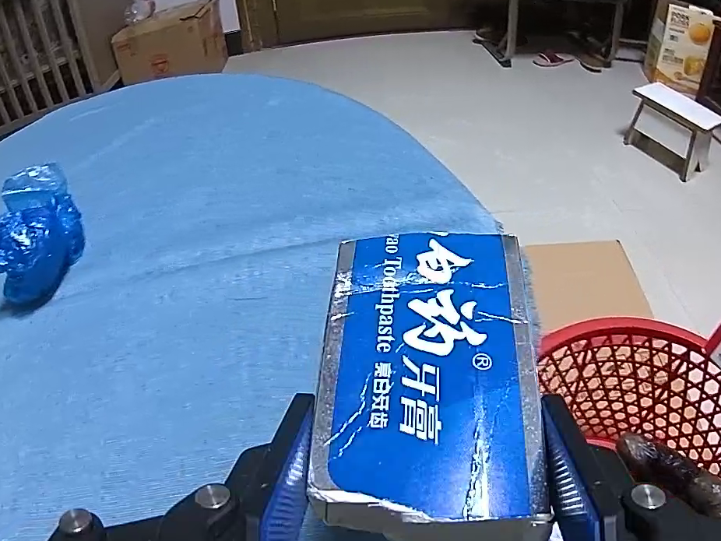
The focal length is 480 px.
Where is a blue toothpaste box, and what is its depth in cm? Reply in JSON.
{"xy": [427, 424], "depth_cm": 10.0}
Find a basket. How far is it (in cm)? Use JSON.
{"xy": [643, 375], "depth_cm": 34.8}
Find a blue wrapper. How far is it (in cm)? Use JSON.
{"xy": [37, 235], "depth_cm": 26.1}
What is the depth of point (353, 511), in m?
0.09
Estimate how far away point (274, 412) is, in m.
0.23
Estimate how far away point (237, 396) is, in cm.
23.7
